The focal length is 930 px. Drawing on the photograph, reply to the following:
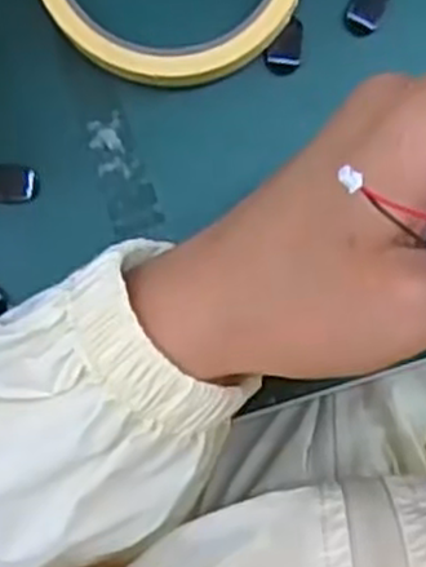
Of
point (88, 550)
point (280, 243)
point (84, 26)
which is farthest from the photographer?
point (84, 26)

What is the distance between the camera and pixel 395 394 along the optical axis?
44.1 cm

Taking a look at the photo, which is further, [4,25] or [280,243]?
[4,25]

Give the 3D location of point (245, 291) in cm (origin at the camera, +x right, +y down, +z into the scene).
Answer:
(0.8, 0.2, 23.1)

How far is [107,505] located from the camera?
24.6 cm

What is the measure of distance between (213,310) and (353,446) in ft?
0.712

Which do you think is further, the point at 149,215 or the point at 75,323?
the point at 149,215

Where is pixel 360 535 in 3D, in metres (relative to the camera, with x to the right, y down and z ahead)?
(0.035, 0.060, 0.221)

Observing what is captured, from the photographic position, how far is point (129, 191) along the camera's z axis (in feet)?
1.086

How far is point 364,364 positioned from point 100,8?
18.4 centimetres

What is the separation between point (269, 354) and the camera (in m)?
0.231

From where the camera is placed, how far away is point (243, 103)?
0.333 metres

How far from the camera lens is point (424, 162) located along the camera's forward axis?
0.208 meters

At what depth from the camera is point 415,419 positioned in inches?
17.01

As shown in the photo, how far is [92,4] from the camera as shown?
1.105 ft

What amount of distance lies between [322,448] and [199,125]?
17.5 centimetres

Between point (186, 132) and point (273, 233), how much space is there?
0.113 metres

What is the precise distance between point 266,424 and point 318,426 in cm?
3.1

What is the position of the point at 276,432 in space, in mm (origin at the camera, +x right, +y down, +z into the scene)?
(31, 72, 452)

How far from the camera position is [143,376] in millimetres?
238

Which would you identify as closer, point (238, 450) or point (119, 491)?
point (119, 491)

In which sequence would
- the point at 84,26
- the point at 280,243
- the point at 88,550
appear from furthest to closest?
the point at 84,26, the point at 88,550, the point at 280,243

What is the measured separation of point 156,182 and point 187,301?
10.1 cm
